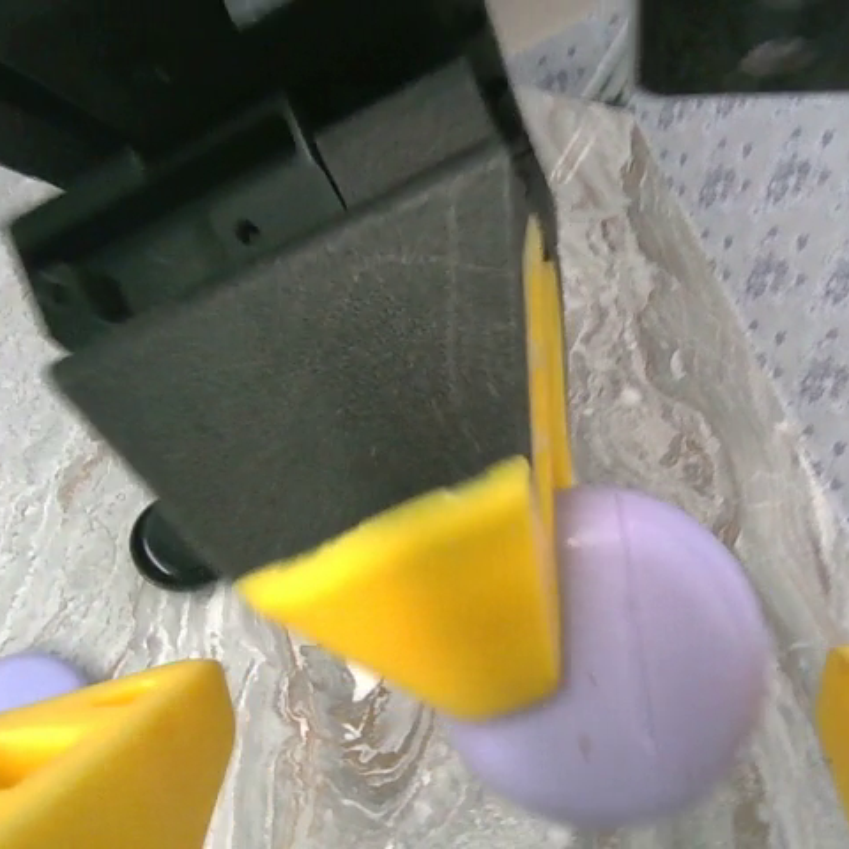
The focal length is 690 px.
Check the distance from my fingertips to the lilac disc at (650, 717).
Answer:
approx 1.8cm
